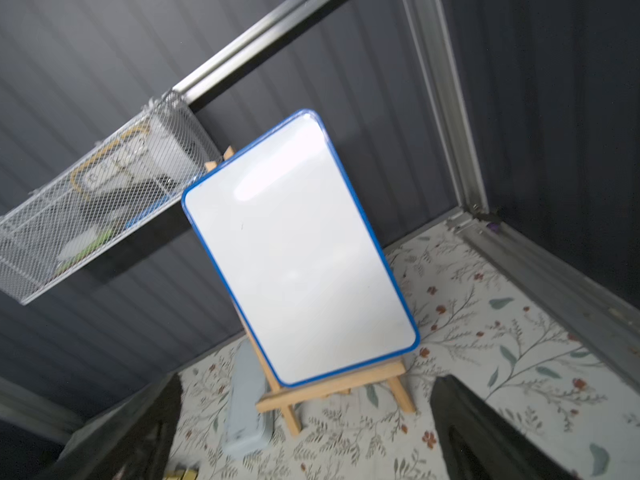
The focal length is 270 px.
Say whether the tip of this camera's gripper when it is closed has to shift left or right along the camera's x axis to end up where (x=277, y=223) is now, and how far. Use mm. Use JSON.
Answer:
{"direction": "left", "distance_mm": 49}

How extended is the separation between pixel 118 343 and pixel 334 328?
0.60 metres

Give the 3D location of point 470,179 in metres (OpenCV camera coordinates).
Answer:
(0.296, -0.113, 0.545)

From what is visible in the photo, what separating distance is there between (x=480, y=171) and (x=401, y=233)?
187 millimetres

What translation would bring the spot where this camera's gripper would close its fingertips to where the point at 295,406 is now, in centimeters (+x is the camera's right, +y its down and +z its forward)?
(-3.9, 21.6, 36.9)

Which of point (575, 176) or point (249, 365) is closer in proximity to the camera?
point (575, 176)

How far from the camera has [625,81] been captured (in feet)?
0.79

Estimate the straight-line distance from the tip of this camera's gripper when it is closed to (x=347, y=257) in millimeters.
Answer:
225

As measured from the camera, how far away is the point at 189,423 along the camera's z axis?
0.55 m

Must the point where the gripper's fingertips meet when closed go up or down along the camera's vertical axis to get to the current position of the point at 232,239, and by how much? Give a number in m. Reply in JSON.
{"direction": "up", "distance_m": 0.050}

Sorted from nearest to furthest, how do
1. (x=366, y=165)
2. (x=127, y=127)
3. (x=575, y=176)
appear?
(x=575, y=176) → (x=127, y=127) → (x=366, y=165)

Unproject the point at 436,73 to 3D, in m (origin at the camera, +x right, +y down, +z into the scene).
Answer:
(0.197, -0.266, 0.465)

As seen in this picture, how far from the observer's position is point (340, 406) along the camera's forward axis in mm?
429

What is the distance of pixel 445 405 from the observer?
91 millimetres

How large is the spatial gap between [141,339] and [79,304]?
151mm

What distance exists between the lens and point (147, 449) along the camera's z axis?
7.8cm

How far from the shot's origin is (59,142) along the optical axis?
41.9 centimetres

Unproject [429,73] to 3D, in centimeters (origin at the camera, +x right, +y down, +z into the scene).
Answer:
(18.7, -26.8, 46.7)

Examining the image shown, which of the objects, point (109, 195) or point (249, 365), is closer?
point (109, 195)

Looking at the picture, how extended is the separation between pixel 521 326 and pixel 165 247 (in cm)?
62.3

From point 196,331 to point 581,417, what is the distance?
0.69 meters

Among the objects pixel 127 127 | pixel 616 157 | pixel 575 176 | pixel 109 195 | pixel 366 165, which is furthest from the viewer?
pixel 366 165

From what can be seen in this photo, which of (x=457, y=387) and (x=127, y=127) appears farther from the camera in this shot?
(x=127, y=127)

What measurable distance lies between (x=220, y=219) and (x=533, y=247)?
1.671 feet

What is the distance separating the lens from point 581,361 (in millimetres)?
332

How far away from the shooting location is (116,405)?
0.73 metres

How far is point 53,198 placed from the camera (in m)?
0.41
